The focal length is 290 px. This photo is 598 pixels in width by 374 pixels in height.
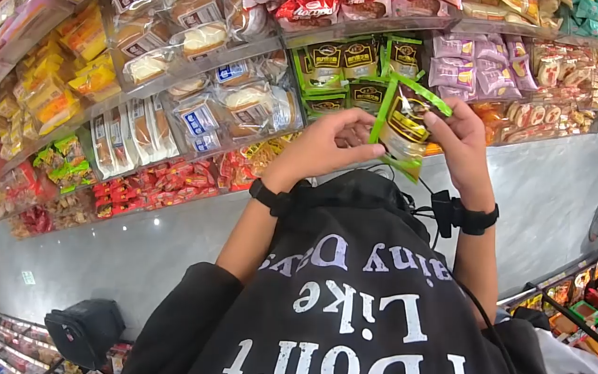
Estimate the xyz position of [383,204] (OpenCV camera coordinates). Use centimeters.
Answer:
(16.7, 3.3, 55.5)

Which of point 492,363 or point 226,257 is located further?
point 226,257

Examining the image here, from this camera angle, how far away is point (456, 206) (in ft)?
1.22

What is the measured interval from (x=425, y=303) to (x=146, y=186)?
2.857 feet

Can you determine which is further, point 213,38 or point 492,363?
point 213,38

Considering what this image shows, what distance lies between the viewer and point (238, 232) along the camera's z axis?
0.39 metres

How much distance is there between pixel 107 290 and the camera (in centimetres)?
175.0

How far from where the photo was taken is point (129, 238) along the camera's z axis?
170.7 cm

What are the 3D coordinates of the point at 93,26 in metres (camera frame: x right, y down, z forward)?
(-0.410, -0.316, 0.394)

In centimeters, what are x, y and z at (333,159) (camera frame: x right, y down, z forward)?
(4.4, -3.5, 36.9)

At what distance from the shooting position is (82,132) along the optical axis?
0.63m

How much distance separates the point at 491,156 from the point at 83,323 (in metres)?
2.83

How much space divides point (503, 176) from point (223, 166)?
1.45 m

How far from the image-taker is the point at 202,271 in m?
0.38

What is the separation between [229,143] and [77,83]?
0.40 meters

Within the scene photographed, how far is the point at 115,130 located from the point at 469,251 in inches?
32.93

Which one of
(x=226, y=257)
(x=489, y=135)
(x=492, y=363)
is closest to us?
(x=492, y=363)

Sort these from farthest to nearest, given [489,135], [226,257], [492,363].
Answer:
[489,135] → [226,257] → [492,363]

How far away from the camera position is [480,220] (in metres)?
0.34

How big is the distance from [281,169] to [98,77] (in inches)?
16.40

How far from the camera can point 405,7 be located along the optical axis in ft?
1.19

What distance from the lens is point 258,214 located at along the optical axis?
1.258 ft
